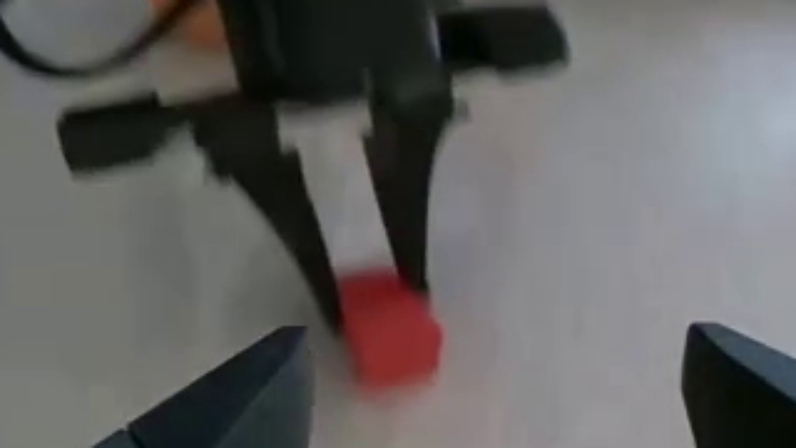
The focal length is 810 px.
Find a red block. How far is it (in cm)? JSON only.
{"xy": [389, 324], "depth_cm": 28.6}
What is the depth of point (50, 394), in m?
0.281
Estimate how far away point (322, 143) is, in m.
0.398
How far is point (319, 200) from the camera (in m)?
0.367
